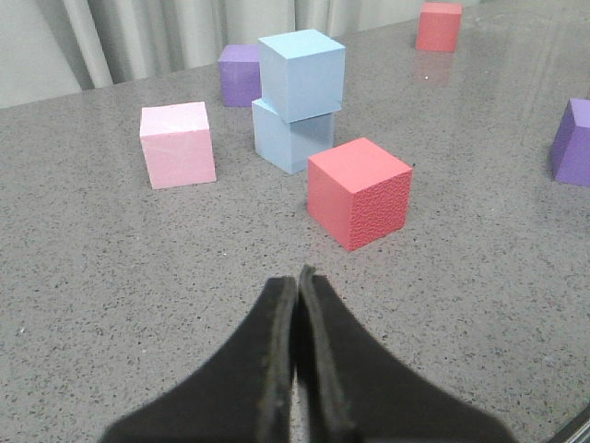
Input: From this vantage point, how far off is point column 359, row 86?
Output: 63.5 cm
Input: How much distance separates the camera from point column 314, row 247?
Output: 37.2 cm
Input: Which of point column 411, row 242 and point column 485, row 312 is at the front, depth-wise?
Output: point column 485, row 312
